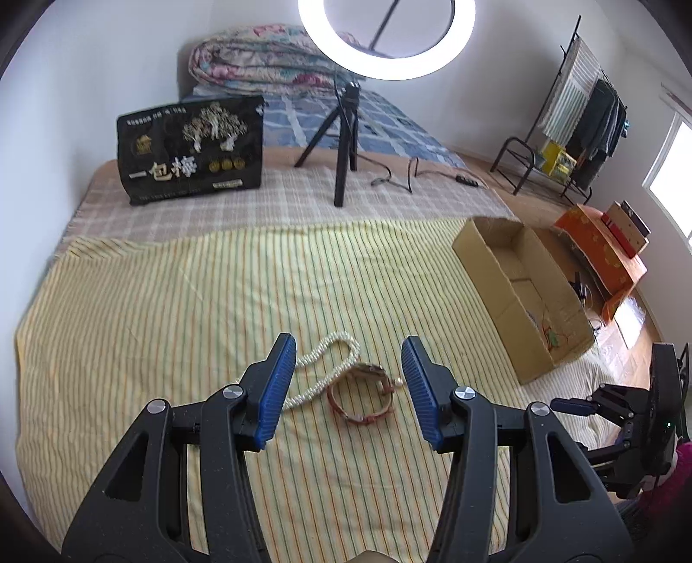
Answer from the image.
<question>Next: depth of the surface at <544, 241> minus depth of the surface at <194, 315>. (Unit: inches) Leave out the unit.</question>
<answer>41.4</answer>
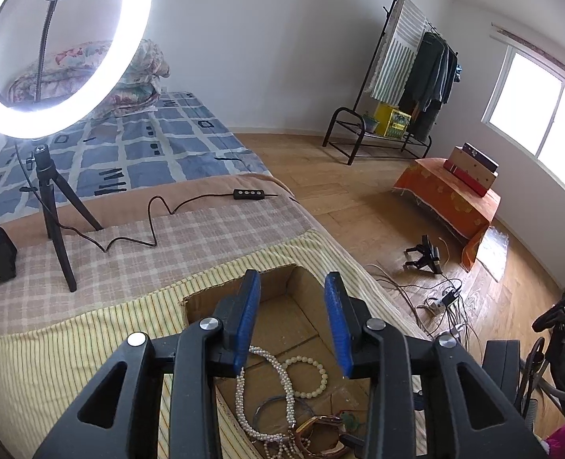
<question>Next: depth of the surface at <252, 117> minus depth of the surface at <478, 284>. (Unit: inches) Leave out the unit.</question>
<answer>23.8</answer>
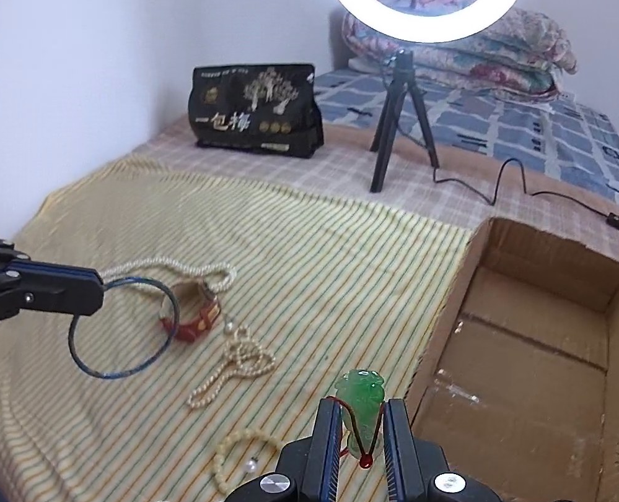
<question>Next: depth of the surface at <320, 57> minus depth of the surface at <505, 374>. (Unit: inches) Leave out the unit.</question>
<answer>35.6</answer>
